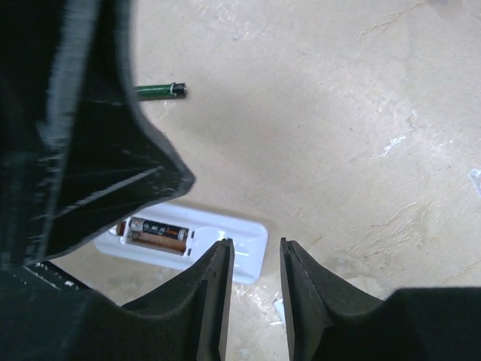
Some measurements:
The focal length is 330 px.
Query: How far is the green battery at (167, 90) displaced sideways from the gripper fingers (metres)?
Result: 0.072 left
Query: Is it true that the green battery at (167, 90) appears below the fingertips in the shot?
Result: no
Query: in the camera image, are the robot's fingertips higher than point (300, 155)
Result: no
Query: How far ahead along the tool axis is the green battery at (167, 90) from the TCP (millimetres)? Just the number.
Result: 149
